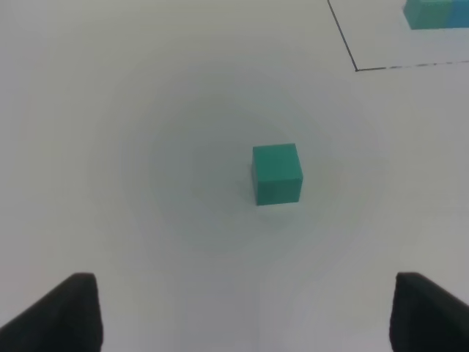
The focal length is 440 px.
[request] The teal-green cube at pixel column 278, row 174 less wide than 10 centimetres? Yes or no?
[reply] yes
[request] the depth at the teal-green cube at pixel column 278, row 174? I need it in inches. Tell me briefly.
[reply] From the lens, the teal-green cube at pixel column 278, row 174 is about 15.5 inches away.
